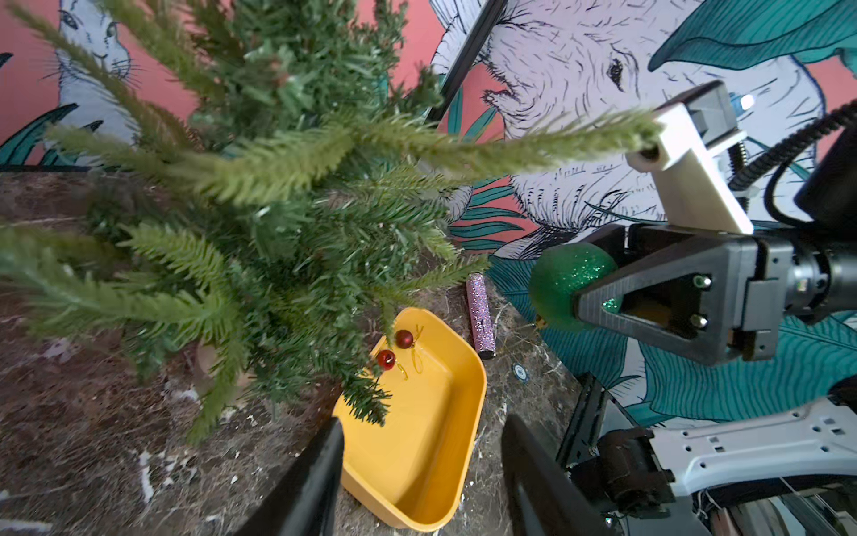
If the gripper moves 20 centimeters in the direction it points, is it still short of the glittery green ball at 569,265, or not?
no

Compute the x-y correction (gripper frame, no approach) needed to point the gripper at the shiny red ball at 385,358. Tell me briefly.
Move the gripper 5.1 centimeters left and 22.6 centimeters down.

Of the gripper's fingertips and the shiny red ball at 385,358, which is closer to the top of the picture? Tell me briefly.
The shiny red ball at 385,358 is closer to the top edge than the gripper's fingertips.

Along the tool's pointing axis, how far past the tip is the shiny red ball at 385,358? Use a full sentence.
The shiny red ball at 385,358 lies ahead of the gripper tips, along the gripper axis, by 26.4 centimeters.

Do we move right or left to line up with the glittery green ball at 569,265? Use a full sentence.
The glittery green ball at 569,265 is positioned to the gripper's right.

